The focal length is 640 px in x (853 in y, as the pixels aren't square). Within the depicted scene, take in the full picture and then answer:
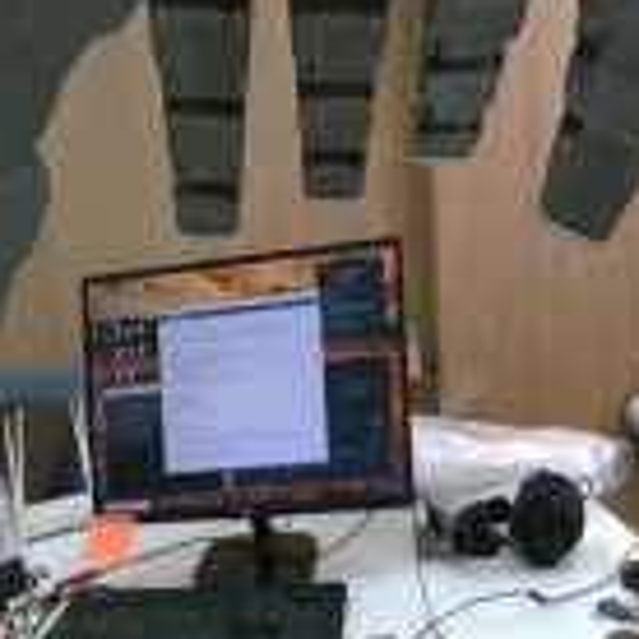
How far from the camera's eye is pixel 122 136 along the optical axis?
2.621 meters

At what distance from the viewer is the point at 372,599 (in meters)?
0.915

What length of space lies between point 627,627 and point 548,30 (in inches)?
80.85

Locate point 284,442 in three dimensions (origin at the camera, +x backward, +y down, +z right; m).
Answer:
(-1.006, 0.148, -0.056)

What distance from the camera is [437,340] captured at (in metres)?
2.531

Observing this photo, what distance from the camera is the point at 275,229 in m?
2.687

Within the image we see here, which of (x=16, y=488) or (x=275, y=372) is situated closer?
(x=275, y=372)

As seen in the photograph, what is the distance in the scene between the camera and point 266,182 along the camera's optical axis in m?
2.675

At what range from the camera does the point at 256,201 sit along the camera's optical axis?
8.779ft

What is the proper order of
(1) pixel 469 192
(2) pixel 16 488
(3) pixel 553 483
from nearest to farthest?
(3) pixel 553 483 < (2) pixel 16 488 < (1) pixel 469 192

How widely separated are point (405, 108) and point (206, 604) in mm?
2090

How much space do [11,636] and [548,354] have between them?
83.68 inches

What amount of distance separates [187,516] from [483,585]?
0.472 m

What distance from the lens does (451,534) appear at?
3.327 ft

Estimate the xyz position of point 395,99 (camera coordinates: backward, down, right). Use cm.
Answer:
(-269.0, -67.9, 31.3)

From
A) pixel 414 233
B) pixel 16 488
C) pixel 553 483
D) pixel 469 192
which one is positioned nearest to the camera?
pixel 553 483

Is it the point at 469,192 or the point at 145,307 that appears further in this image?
the point at 469,192

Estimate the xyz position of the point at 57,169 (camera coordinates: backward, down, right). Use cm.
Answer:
(-260.7, -46.4, -107.5)

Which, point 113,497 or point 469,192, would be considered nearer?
point 113,497

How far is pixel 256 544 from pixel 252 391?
21.2cm

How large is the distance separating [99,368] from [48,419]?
139.4cm

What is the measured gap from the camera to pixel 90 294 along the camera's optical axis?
3.466 ft

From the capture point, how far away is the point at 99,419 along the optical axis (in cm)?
103.9
